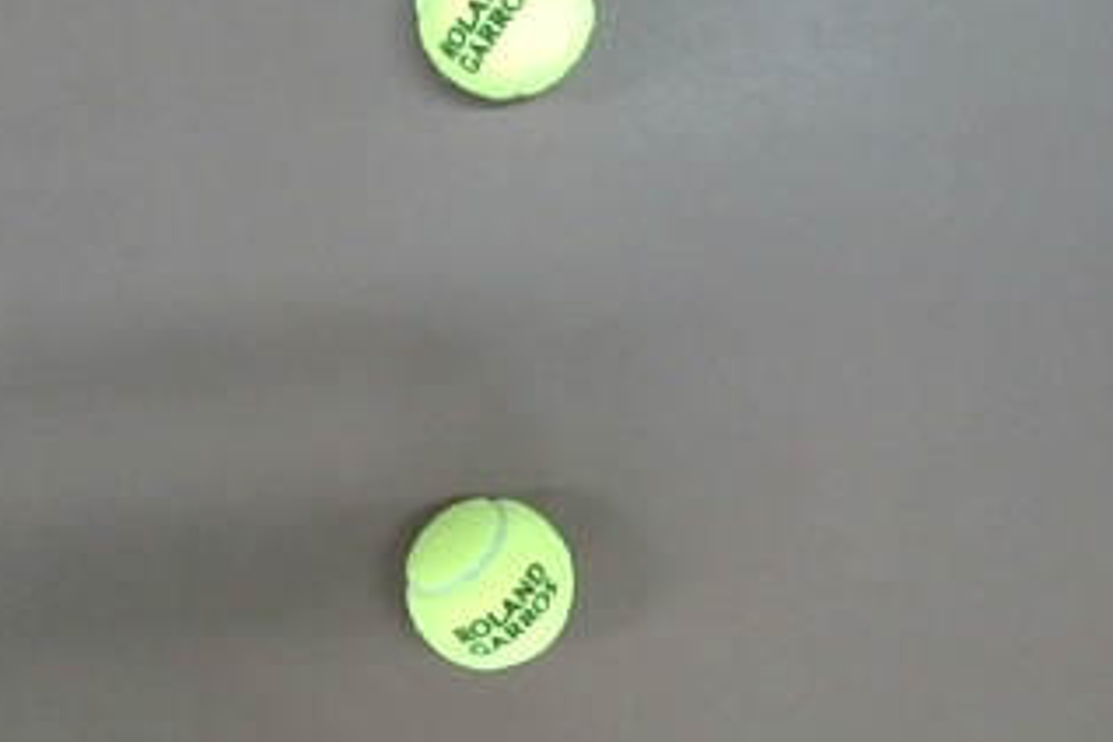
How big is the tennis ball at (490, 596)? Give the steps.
True span ≈ 6.6 cm
Opposite edges: (490, 498), (490, 670)
Span in pixels = 670 − 498 = 172 px
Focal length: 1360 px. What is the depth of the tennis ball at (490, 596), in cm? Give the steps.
Distance from the camera = focal length × true span ÷ span in pixels = 1360 × 6.6 ÷ 172 = 52.2 cm
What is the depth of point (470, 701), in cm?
58.3
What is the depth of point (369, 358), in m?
0.57
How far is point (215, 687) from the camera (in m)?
0.58
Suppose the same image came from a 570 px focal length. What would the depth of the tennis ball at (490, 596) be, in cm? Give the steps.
Distance from the camera = focal length × true span ÷ span in pixels = 570 × 6.6 ÷ 172 = 21.9 cm
